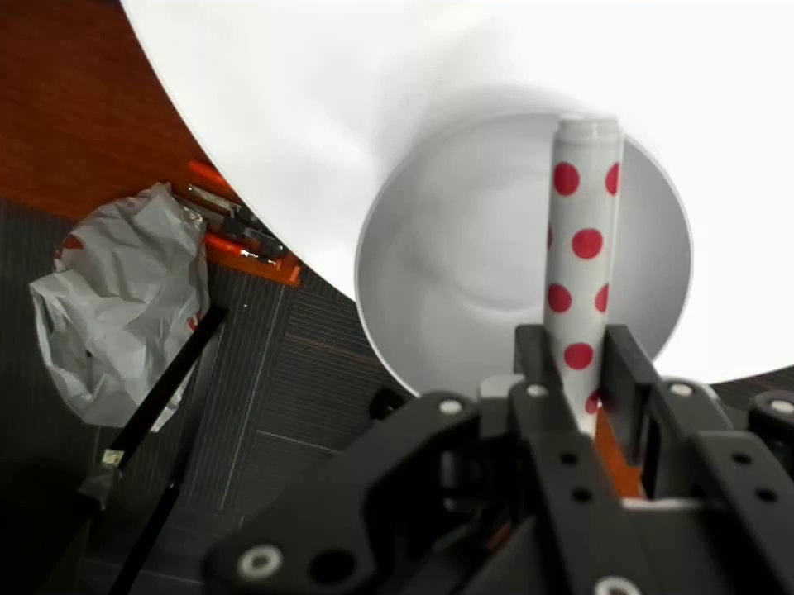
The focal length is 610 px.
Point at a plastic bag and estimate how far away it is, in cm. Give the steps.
Pixel: (126, 307)
Opposite edges: (54, 384), (188, 208)
Apparent size = √((188 - 54)² + (384 - 208)²) = 221 px
Physical size ≈ 35.0 cm
Distance from the camera = focal length · physical size / apparent size = 610 · 35.0 / 221 = 96.6 cm
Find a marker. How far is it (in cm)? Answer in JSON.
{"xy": [585, 239], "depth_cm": 15.2}
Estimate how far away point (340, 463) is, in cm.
10.3
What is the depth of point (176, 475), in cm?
131.5
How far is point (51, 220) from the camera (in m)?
1.09
